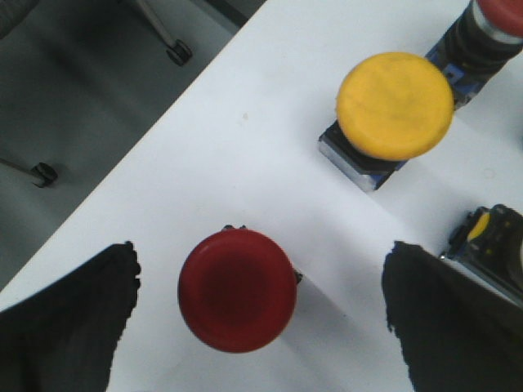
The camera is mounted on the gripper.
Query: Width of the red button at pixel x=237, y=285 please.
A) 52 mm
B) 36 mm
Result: B) 36 mm
